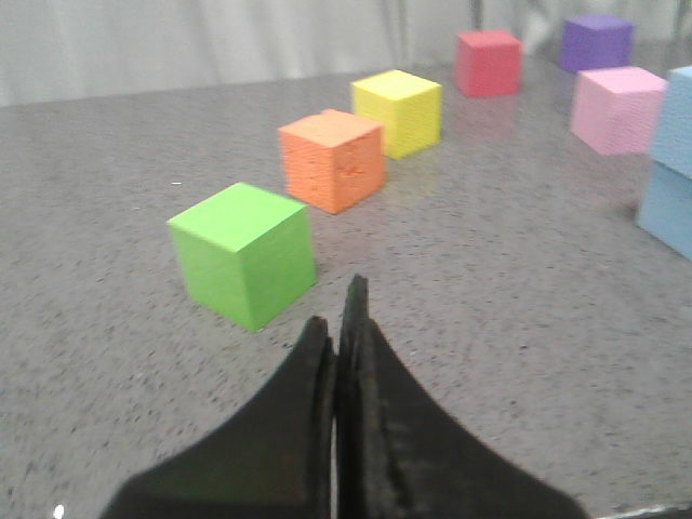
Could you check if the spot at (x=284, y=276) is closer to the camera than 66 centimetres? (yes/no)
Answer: Yes
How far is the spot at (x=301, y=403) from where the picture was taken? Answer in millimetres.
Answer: It's about 82 millimetres away.
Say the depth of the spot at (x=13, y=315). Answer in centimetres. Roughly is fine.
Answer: It's 35 centimetres away.
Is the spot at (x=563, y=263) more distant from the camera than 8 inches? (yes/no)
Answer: Yes
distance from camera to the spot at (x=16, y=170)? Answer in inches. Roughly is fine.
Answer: About 21 inches from the camera.
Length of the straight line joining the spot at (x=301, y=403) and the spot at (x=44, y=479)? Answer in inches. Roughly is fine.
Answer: It's about 9 inches.
